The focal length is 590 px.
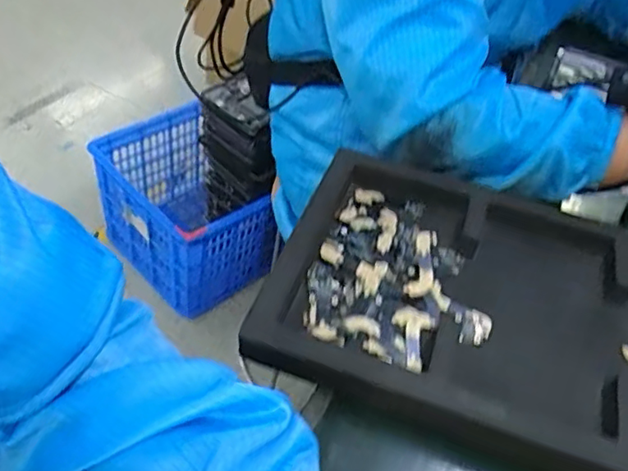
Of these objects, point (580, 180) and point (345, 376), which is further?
point (580, 180)

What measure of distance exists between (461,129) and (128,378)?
13.45 inches

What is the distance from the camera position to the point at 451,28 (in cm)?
49.5

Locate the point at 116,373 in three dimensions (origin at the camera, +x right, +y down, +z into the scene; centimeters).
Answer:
(-10.4, 7.3, 30.9)

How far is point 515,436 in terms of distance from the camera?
1.150ft

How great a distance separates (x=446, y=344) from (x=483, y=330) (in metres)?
0.035

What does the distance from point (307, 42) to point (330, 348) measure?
390mm

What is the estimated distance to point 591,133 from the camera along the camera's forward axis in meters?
0.488

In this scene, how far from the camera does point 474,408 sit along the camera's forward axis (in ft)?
1.165

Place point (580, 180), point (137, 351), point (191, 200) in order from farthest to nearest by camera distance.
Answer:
point (191, 200) → point (580, 180) → point (137, 351)

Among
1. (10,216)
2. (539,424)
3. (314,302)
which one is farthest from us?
(314,302)

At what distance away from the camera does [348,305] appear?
42.6cm

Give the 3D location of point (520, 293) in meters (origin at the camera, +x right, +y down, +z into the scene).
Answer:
(0.154, 0.043, 0.447)

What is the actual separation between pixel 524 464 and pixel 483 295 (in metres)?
0.124

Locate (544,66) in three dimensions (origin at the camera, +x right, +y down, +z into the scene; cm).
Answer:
(28.3, -20.7, 73.1)

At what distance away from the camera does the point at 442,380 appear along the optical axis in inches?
14.60

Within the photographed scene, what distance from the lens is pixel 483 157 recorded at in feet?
1.670

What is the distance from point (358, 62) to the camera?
53.5 cm

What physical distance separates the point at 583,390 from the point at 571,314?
0.070 meters

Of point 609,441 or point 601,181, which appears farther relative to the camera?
point 601,181

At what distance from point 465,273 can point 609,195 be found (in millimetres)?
173

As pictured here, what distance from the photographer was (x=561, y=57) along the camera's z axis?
71.4 cm

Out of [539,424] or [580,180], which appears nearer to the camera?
[539,424]
